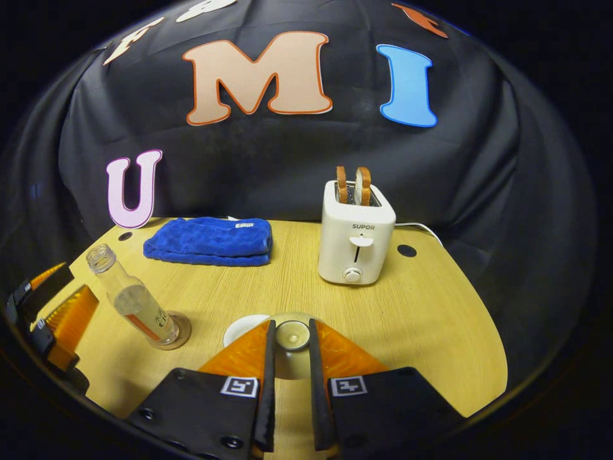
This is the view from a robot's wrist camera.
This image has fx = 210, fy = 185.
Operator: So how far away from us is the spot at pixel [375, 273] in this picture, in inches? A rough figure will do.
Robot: Maybe 14 in.
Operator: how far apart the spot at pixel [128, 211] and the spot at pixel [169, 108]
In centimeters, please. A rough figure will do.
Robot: They're about 44 cm apart.
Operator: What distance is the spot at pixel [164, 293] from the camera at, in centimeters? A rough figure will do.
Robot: 33 cm or so.
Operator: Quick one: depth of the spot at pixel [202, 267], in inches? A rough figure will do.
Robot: Its depth is about 17 in.
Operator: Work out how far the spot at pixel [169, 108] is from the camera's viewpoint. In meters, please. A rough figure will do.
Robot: 0.41 m or so.
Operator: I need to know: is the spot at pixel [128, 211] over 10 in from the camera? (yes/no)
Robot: Yes.
